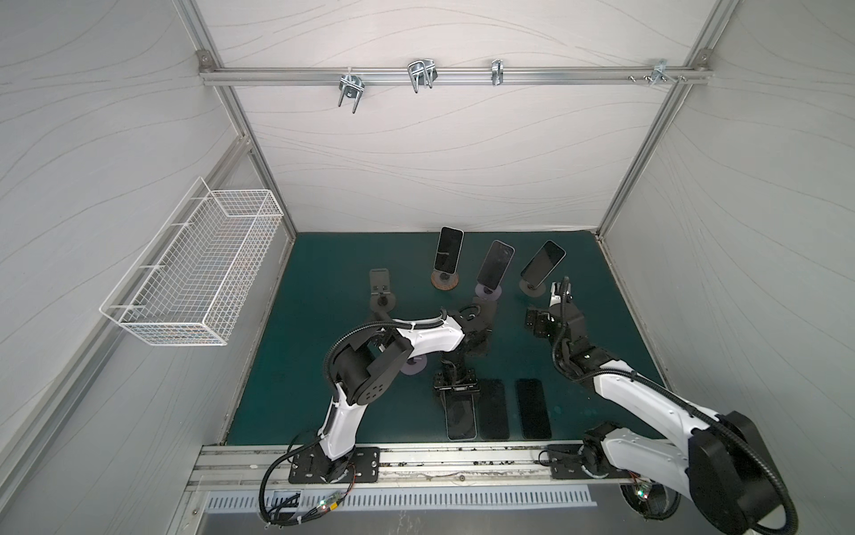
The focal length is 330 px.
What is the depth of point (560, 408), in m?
0.840
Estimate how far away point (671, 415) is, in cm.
47.6
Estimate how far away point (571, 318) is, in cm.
64.4
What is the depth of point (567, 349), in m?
0.661
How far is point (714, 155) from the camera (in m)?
0.807
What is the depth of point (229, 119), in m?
0.903
